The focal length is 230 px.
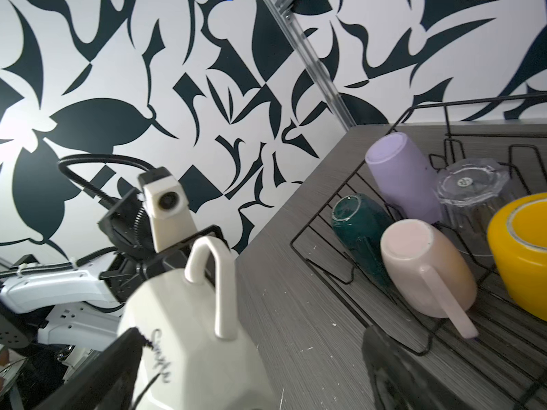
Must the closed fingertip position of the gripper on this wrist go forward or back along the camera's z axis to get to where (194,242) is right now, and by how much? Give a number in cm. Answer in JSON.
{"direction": "forward", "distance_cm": 15.5}

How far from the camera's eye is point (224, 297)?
0.471 feet

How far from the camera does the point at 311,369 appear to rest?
1.248 ft

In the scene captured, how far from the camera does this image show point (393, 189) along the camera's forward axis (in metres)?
0.360

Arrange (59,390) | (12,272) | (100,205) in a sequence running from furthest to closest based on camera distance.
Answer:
1. (100,205)
2. (12,272)
3. (59,390)

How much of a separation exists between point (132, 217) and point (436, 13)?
0.589 meters

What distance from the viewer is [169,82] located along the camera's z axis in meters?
0.616

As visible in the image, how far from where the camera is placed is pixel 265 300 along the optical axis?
0.548 m

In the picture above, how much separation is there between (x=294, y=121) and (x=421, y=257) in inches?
24.58

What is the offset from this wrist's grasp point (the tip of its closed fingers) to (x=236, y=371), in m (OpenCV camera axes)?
(-0.011, 0.035, 0.031)

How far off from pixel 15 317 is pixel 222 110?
0.627 metres

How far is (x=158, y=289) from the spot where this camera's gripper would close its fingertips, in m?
0.099

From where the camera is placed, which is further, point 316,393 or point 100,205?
point 100,205

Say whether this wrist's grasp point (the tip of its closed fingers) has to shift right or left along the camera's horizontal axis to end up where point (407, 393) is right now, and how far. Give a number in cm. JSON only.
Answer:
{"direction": "right", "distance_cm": 5.2}

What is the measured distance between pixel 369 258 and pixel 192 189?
56.1cm

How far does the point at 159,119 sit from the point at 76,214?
0.347 m

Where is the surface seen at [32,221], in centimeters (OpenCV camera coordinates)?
(-66.3, 4.2, 56.9)

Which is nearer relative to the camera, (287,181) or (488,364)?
(488,364)

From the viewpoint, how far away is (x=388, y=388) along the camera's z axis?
0.085 metres

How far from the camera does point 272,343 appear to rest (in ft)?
1.500

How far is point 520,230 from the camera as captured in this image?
21.7 cm

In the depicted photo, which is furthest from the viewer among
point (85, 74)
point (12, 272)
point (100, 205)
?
point (100, 205)

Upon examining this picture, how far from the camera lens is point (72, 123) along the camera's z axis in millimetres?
552

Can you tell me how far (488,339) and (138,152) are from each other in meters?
0.773

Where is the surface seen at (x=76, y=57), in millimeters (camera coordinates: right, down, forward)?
(-488, -342, 525)

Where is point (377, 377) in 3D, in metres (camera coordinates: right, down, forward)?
(0.040, 0.063, 0.093)

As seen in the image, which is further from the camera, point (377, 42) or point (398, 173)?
point (377, 42)
